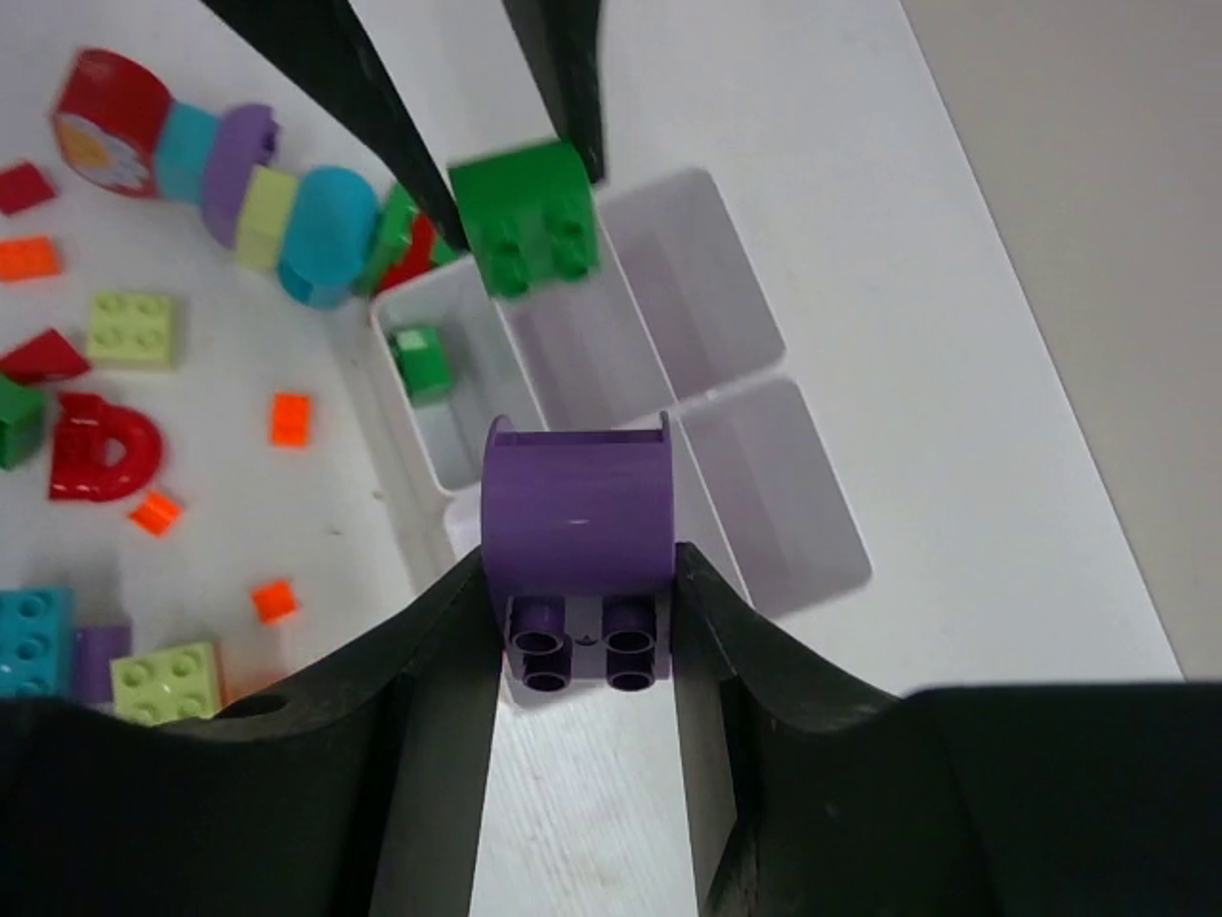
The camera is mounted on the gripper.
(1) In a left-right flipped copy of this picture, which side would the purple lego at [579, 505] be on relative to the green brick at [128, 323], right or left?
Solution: left
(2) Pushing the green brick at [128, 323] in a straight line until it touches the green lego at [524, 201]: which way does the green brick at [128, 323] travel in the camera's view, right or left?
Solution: right
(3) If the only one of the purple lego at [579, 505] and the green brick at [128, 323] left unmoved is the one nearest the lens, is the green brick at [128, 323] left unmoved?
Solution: no
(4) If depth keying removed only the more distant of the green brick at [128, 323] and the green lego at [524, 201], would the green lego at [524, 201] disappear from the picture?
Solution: no
